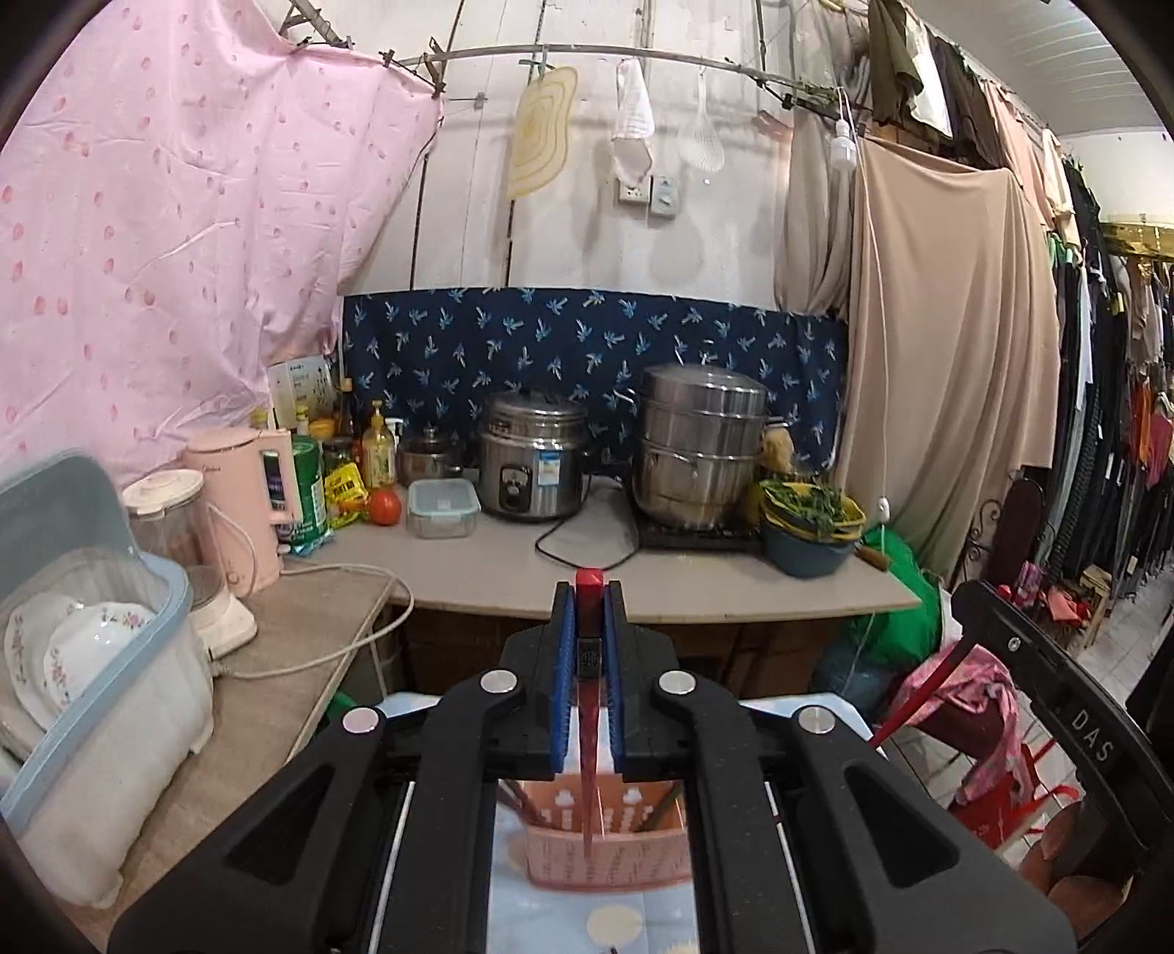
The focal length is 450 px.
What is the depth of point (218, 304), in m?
0.568
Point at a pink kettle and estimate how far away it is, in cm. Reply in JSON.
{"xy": [243, 498], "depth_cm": 53.2}
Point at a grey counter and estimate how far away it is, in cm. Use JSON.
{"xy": [735, 588], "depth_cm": 80.6}
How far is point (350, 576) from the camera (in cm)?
66.3
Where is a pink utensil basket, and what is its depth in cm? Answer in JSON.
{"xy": [610, 845], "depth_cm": 25.0}
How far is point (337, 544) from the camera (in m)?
0.802
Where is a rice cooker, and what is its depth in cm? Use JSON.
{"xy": [533, 466], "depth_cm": 94.0}
